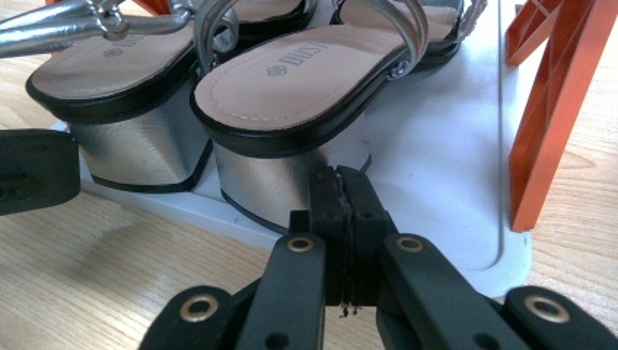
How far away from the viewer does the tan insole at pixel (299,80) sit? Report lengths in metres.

Approximately 0.100 metres.

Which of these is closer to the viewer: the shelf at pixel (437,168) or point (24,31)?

Point (24,31).

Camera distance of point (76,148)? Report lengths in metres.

Approximately 0.114 metres.

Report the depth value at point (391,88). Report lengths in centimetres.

Approximately 17.7 centimetres.

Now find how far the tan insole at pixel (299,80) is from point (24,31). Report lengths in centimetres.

Approximately 8.0 centimetres.

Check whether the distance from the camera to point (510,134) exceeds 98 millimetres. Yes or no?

Yes.

